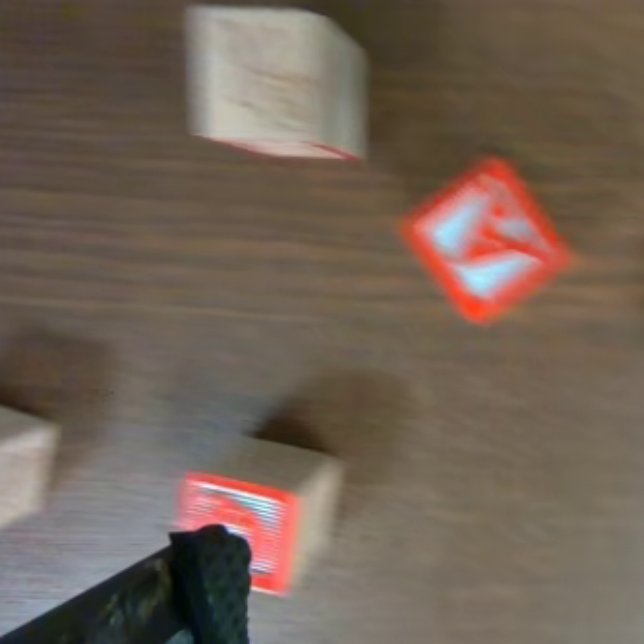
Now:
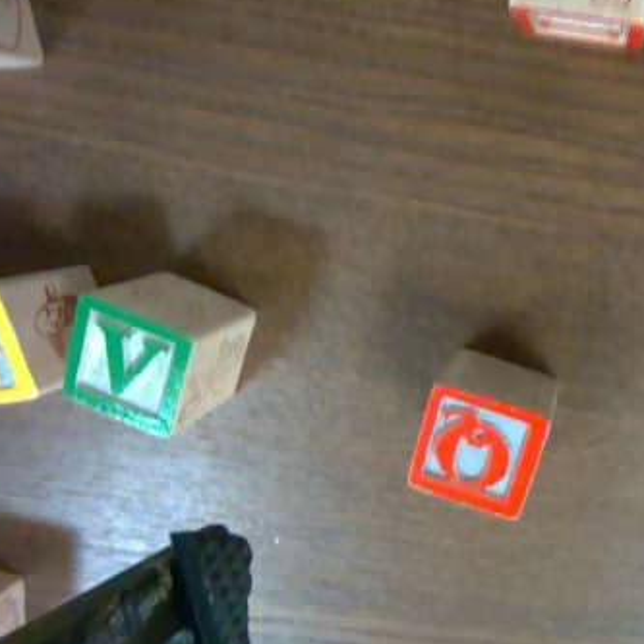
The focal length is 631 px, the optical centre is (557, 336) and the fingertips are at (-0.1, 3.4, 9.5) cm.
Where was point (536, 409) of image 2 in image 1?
[286, 484]
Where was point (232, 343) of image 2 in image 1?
[18, 456]
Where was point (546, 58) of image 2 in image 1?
[280, 174]
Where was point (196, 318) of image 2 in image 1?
out of view
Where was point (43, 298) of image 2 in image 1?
out of view
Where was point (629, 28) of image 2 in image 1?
[317, 146]
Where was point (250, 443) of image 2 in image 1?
[60, 553]
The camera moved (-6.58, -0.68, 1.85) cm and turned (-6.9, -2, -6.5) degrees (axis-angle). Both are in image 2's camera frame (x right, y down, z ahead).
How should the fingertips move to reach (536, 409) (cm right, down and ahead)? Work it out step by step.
Same point in image 1: (286, 484)
Lens distortion: small
Without the rotation = (286, 484) rotated by (6.9, 2, 6.5) degrees = (306, 375)
Shift in x = 306 - 536 = -230 px
Pixels from centre = 306 - 557 = -251 px
Depth = (focal length · move right - pixels from centre · move ahead) / shift = (631 · (-6.58) - (-251) · 1.85) / (-230) = (-4151.98 - (-464.35)) / (-230) = -3687.63 / (-230) = 16.0 cm
Right of the camera = (x - centre x) · depth / focal length = (536 - 557) · 16.0 / 631 = -0.5 cm
Down from the camera = (y - centre y) · depth / focal length = (409 - 336) · 16.0 / 631 = 1.9 cm
Offset = (right, down, depth) - fingertips = (-0.5, 1.9, 16.0) - (-0.1, 3.4, 9.5) = (-0.4, -1.5, 6.5) cm
Between the fingers? no
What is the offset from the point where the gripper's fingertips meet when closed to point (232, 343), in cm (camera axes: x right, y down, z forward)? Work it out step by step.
Same point in image 1: (18, 456)
Lens distortion: small
Without the rotation = (18, 456) rotated by (6.9, 2, 6.5) degrees = (54, 319)
Shift in x = 54 - 232 = -178 px
Pixels from centre = 54 - 557 = -503 px
Depth = (focal length · move right - pixels from centre · move ahead) / shift = (631 · (-6.58) - (-503) · 1.85) / (-178) = (-4151.98 - (-930.55)) / (-178) = -3221.43 / (-178) = 18.1 cm
Right of the camera = (x - centre x) · depth / focal length = (232 - 557) · 18.1 / 631 = -9.3 cm
Down from the camera = (y - centre y) · depth / focal length = (343 - 336) · 18.1 / 631 = 0.2 cm
Offset = (right, down, depth) - fingertips = (-9.3, 0.2, 18.1) - (-0.1, 3.4, 9.5) = (-9.2, -3.2, 8.6) cm
Between the fingers? no
